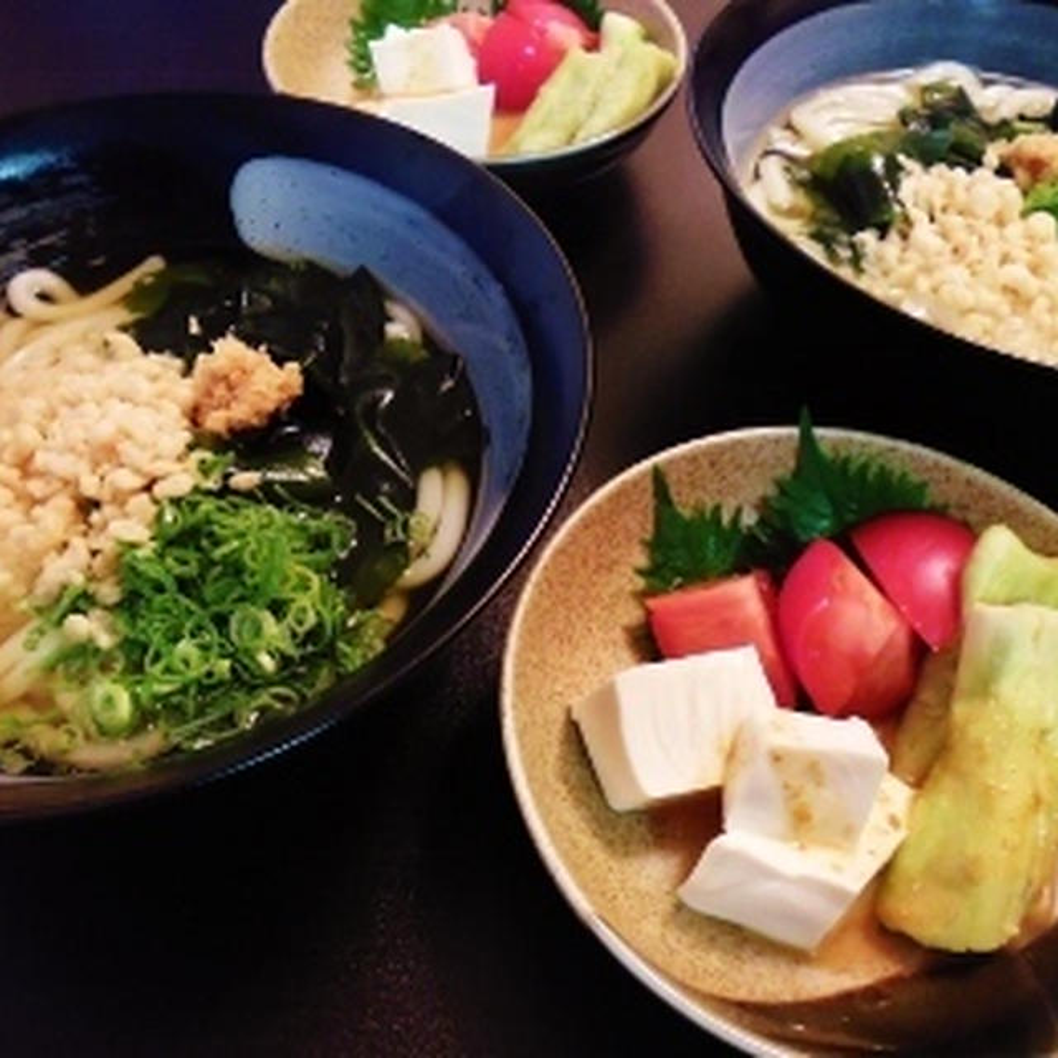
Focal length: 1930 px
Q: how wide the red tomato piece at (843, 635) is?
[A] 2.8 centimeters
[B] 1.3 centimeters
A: A
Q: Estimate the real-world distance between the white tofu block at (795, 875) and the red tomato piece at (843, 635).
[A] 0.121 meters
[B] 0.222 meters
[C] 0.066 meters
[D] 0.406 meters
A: C
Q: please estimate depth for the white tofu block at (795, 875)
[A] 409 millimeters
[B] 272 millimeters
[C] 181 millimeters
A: A
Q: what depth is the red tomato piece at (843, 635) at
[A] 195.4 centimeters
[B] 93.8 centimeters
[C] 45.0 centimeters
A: C
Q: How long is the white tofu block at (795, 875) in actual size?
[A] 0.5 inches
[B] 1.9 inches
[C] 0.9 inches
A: B
